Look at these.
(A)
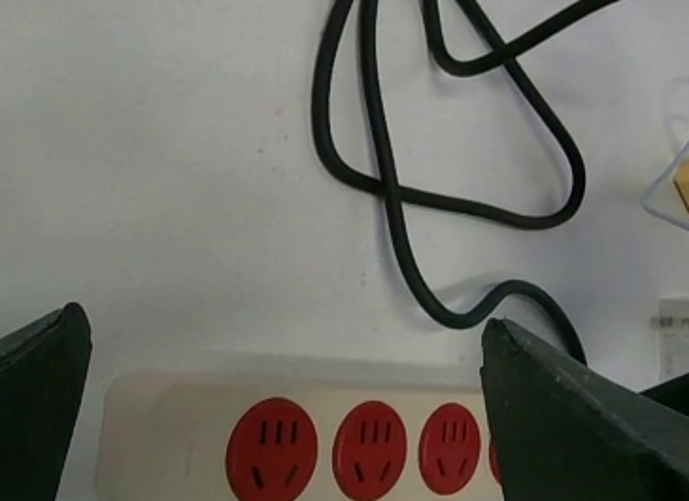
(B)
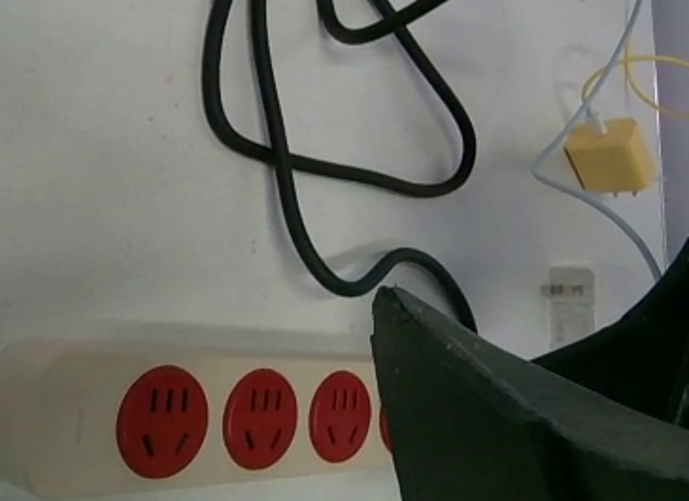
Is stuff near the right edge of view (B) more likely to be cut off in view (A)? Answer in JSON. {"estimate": "yes"}
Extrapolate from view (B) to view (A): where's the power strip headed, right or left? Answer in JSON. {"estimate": "right"}
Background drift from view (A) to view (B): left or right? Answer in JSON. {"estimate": "left"}
